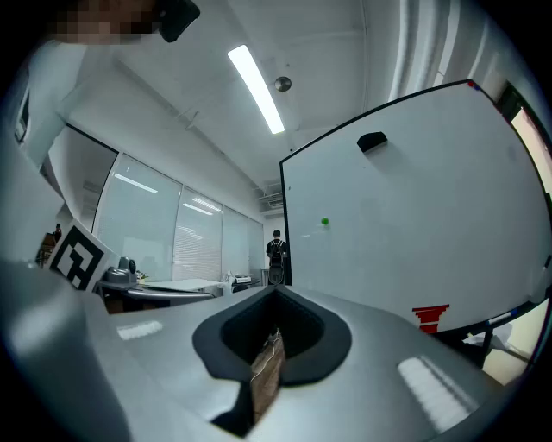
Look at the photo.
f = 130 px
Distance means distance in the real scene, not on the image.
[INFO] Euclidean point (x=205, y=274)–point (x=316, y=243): 243 centimeters
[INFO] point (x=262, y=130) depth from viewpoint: 222 centimeters
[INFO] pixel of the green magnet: (x=323, y=221)
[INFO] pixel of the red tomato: not in the image
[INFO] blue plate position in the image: not in view
